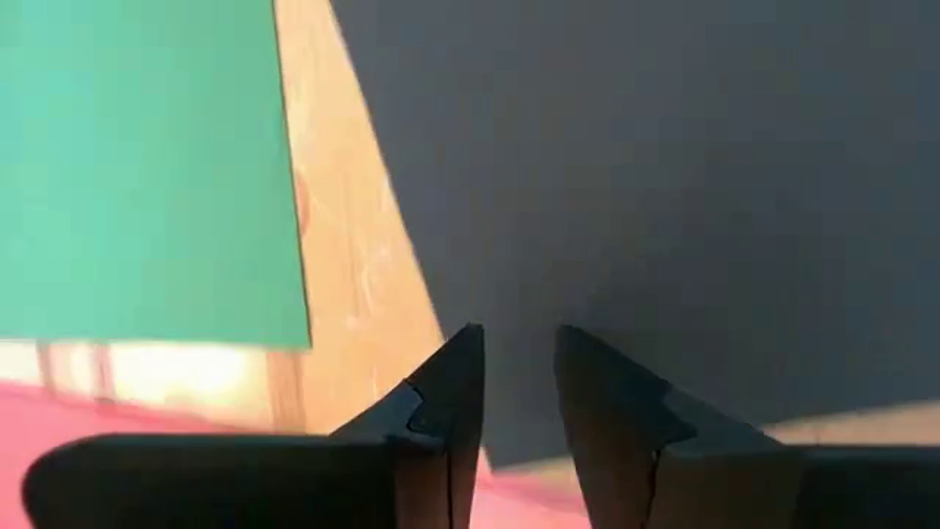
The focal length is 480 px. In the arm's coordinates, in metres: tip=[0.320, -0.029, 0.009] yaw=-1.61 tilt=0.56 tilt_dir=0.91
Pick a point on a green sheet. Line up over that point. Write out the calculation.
Green sheet: at (152, 247)
Spot straight below the gripper: (537, 342)
Error right in the image ≈ -0.154 m
Error up in the image ≈ 0.025 m
Image right, in the arm's axes = (cos(yaw), sin(yaw)) = (cos(-1.61), sin(-1.61)) = (-0.039, -0.999)
Image up, in the arm's axes = (-sin(yaw), cos(yaw)) = (0.999, -0.039)
Move = error right × image right + error up × image up = -0.154 × (-0.039, -0.999) + 0.025 × (0.999, -0.039) = (0.031, 0.153) m
New position = tip + move = (0.320, -0.029) + (0.031, 0.153) = (0.351, 0.124) m
Distance to move = √(0.031² + 0.153²) = 0.156 m
Lined up before moving (within 0.02 m)? 0.156 ≥ 0.02, so no
